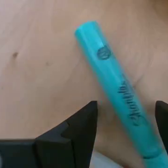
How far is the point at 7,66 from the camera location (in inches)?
4.80

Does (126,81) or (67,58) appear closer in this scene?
(126,81)

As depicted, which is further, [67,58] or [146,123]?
[67,58]

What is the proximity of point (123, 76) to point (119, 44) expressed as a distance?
29mm

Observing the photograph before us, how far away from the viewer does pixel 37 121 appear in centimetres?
11.9

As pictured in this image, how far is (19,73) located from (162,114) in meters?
0.104

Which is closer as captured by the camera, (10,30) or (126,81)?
(126,81)

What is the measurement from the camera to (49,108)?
0.118 m

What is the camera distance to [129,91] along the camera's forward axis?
0.092 m

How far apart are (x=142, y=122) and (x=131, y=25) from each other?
7.1 cm

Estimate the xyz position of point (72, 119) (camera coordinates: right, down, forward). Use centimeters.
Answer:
(-0.5, 1.7, 7.5)

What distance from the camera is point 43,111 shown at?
0.388 ft

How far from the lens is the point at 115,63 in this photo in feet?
0.310

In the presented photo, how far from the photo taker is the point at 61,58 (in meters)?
0.117

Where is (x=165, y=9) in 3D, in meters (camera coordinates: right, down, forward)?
(0.062, -0.057, 0.107)

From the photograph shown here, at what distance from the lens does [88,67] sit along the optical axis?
114 millimetres

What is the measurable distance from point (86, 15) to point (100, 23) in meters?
0.012
